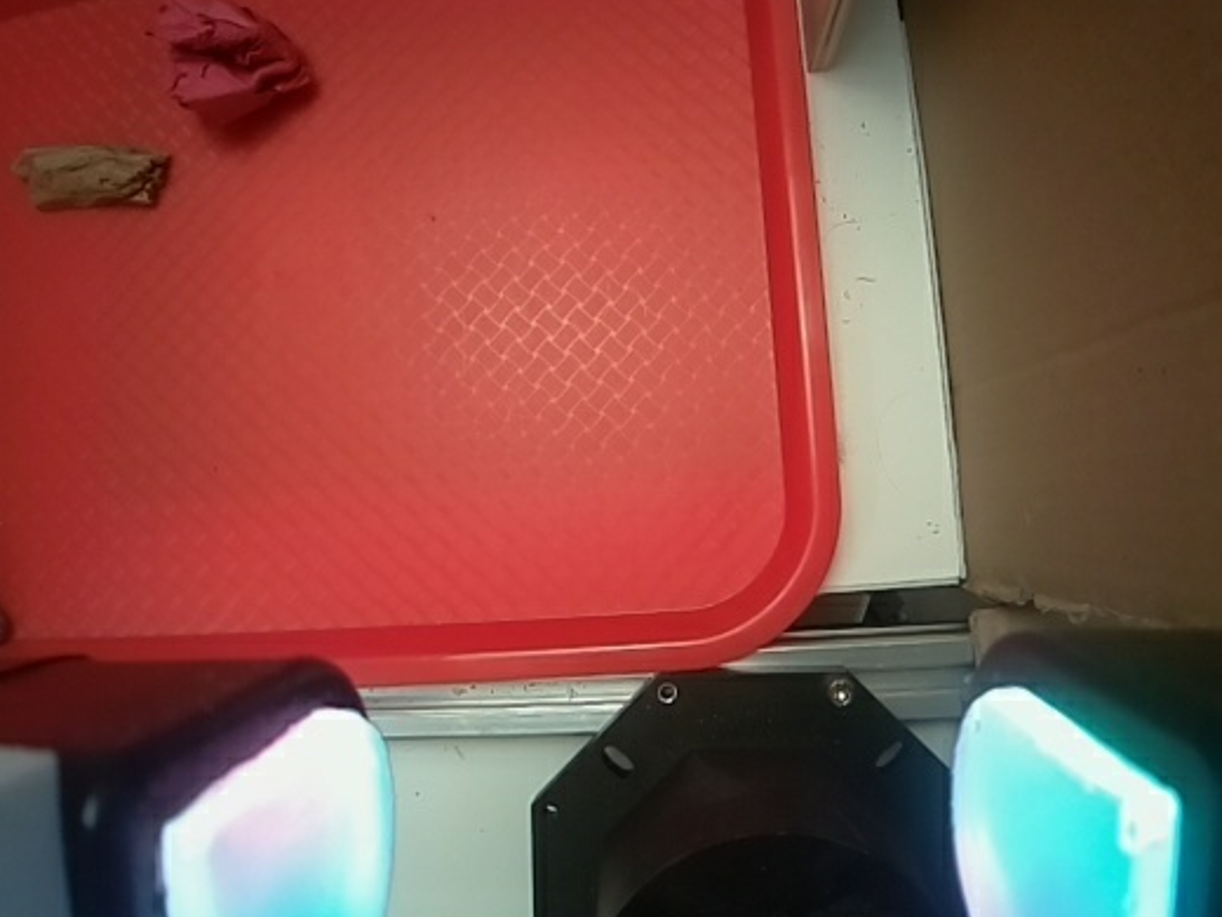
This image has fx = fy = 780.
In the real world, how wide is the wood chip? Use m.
0.028
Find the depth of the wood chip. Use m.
0.331
